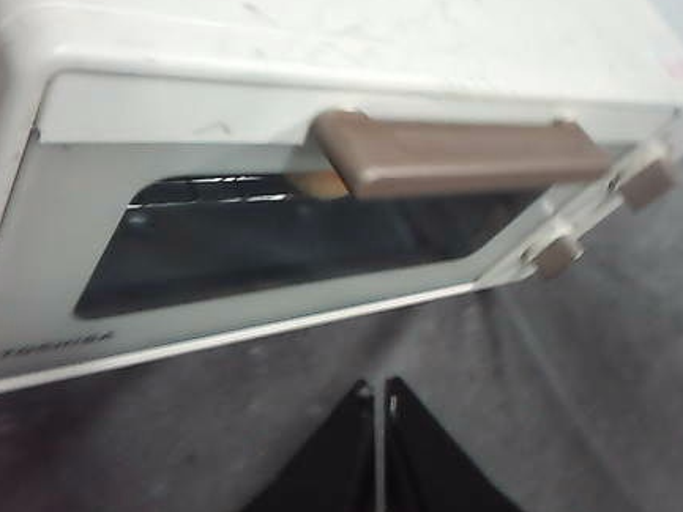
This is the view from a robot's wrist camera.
Aligning the claw with the oven @ (308, 118) in the gripper frame takes 21 mm left and 29 mm up.
From the lens, the oven @ (308, 118) is about 207 mm away.
